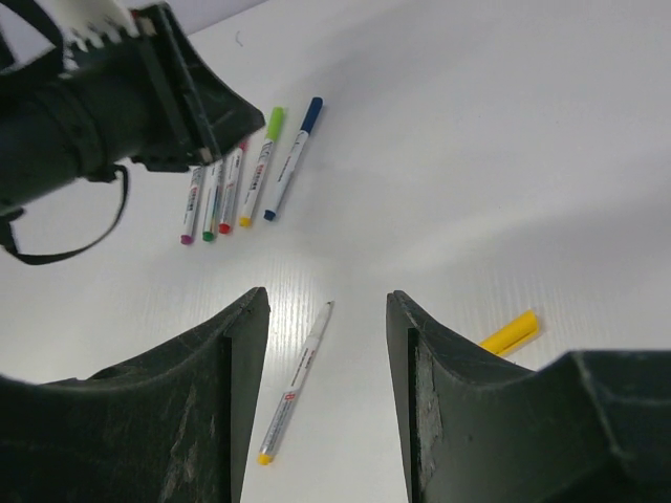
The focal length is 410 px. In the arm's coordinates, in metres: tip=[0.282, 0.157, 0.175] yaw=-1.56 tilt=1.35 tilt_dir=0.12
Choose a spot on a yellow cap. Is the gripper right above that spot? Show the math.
Yellow cap: pixel (520, 330)
Going straight down, the gripper lands at: (439, 367)
Offset right in the image ≈ 0.056 m
Offset up in the image ≈ 0.019 m
Image right, in the arm's axes = (cos(yaw), sin(yaw)) = (cos(-1.56), sin(-1.56)) = (0.011, -1.000)
Image up, in the arm's axes = (-sin(yaw), cos(yaw)) = (1.000, 0.011)
Move = offset right × image right + offset up × image up = 0.056 × (0.011, -1.000) + 0.019 × (1.000, 0.011) = (0.020, -0.056) m
Goal = tip + move = (0.282, 0.157) + (0.020, -0.056) = (0.302, 0.101) m
Distance to move = √(0.020² + (-0.056)²) = 0.059 m
Lined up (within 0.02 m)? 0.059 ≥ 0.02, so no
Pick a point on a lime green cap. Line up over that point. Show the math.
Lime green cap: pixel (276, 121)
Going straight down, the gripper lands at: (439, 367)
Offset right in the image ≈ -0.148 m
Offset up in the image ≈ 0.266 m
Image right, in the arm's axes = (cos(yaw), sin(yaw)) = (cos(-1.56), sin(-1.56)) = (0.011, -1.000)
Image up, in the arm's axes = (-sin(yaw), cos(yaw)) = (1.000, 0.011)
Move = offset right × image right + offset up × image up = -0.148 × (0.011, -1.000) + 0.266 × (1.000, 0.011) = (0.264, 0.151) m
Goal = tip + move = (0.282, 0.157) + (0.264, 0.151) = (0.546, 0.308) m
Distance to move = √(0.264² + 0.151²) = 0.304 m
Already lined up (within 0.02 m)? 0.304 ≥ 0.02, so no
